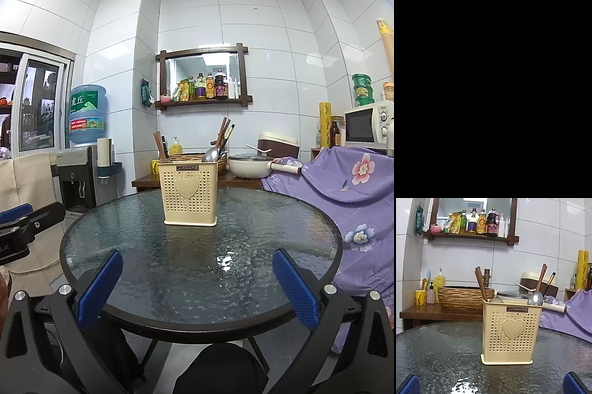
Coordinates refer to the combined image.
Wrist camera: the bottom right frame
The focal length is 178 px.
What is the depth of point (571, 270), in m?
1.52
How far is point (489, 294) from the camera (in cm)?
111.1
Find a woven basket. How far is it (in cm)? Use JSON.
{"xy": [465, 296], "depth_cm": 102.6}
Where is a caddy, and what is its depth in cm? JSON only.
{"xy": [511, 331], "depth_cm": 42.3}
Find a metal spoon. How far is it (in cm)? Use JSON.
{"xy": [535, 298], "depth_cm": 42.7}
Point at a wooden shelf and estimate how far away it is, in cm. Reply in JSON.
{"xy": [473, 236], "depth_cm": 126.3}
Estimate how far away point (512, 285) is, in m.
1.49
